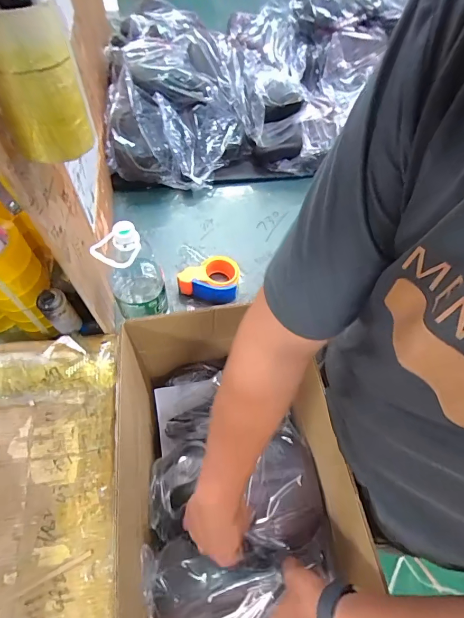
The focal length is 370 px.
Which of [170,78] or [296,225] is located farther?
[170,78]

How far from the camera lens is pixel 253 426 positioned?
0.392 meters

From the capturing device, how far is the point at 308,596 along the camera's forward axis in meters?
0.484

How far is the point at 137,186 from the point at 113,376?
0.584 meters

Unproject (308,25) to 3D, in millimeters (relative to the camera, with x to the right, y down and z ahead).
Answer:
(222, -820, 1055)

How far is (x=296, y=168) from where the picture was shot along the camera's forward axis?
3.447ft

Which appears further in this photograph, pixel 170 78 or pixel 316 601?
pixel 170 78

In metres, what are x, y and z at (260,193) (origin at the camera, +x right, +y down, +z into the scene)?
(0.083, -0.333, 1.050)

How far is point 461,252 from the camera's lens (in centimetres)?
19.5

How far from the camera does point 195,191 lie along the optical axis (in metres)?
1.024

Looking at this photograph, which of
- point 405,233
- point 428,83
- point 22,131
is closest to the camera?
point 428,83

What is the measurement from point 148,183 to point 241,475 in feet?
2.719

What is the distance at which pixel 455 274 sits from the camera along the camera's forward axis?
0.205m

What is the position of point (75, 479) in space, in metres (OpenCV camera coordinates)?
(-0.262, 0.286, 0.614)

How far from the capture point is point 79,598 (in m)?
0.540

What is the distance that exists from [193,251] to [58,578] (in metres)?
0.705

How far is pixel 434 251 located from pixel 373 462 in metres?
0.260

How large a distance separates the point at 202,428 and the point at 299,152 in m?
0.777

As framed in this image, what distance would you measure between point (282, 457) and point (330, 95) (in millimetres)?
995

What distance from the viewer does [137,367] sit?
2.358ft

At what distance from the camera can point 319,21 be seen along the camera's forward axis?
1051 millimetres

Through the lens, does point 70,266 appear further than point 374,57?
No

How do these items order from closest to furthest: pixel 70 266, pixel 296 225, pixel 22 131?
pixel 296 225
pixel 22 131
pixel 70 266
